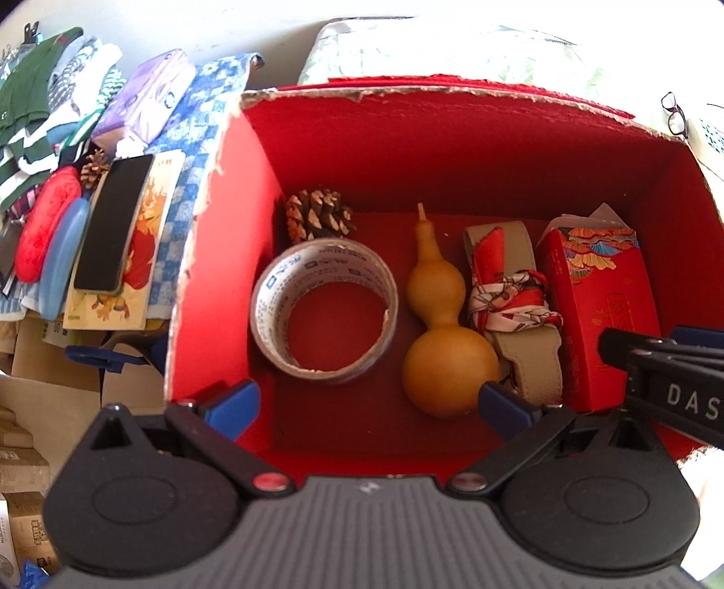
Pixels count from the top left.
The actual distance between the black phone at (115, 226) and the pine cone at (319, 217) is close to 25.2 centimetres.
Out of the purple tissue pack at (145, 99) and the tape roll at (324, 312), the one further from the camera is the purple tissue pack.
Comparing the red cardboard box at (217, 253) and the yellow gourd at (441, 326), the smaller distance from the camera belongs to the red cardboard box.
